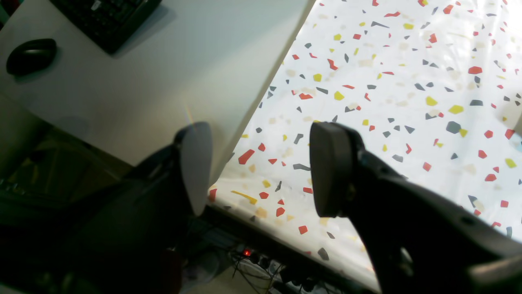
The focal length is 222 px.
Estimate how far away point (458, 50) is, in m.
0.268
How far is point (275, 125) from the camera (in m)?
0.266
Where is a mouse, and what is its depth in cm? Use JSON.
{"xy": [30, 55], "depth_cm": 37.3}
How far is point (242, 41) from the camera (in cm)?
33.3
